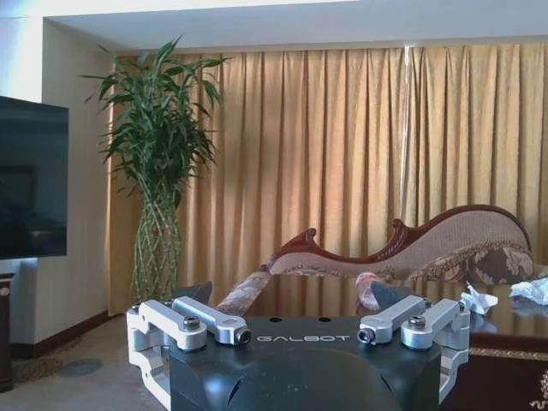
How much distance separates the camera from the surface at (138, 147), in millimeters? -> 2112
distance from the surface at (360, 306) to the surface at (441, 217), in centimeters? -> 165.7
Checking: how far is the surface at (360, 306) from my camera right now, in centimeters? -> 78.0
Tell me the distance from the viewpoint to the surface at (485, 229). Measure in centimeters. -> 206.6
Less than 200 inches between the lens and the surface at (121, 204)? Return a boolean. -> true
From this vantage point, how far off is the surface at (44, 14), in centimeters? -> 221.6
